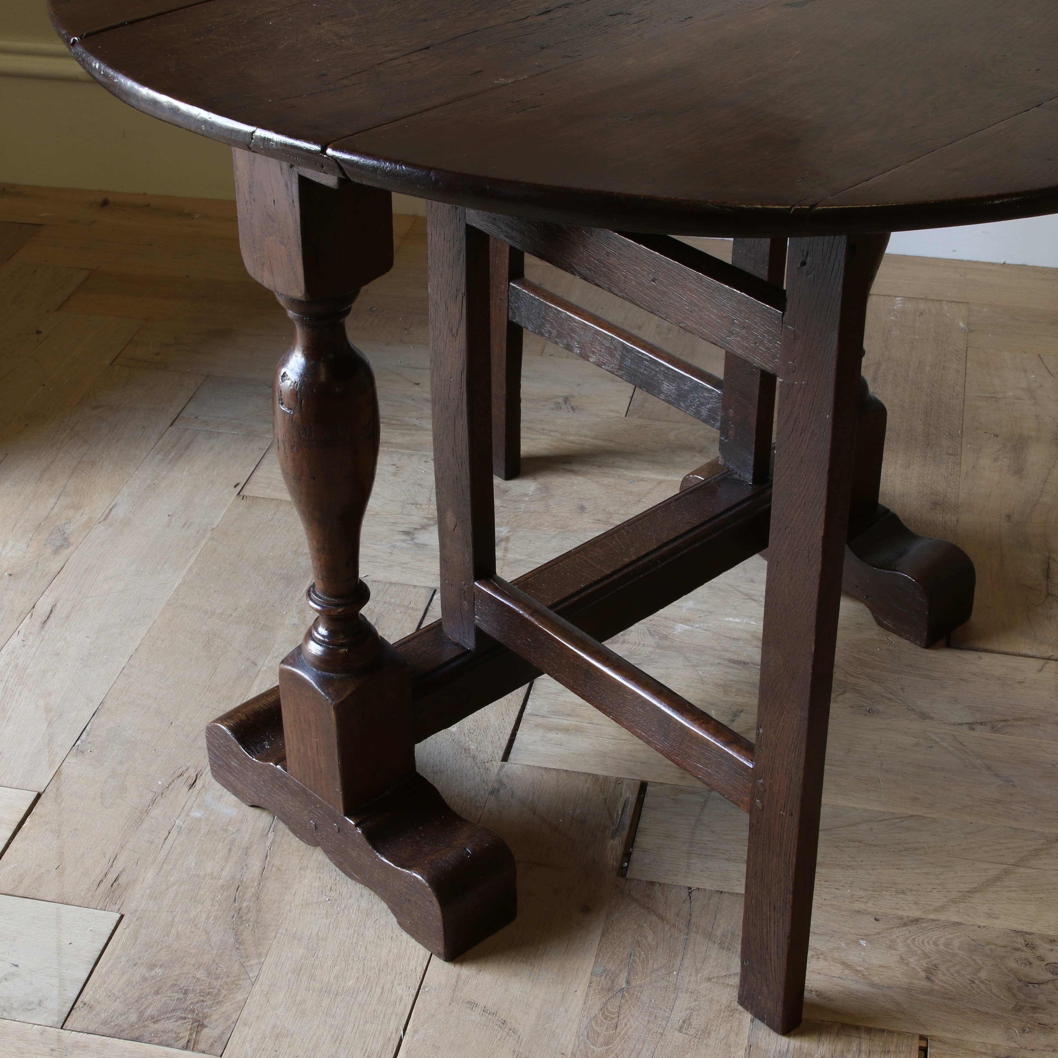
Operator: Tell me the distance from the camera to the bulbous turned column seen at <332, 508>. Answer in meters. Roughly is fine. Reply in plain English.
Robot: Somewhere near 1.5 metres.
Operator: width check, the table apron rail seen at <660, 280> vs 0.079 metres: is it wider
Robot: no
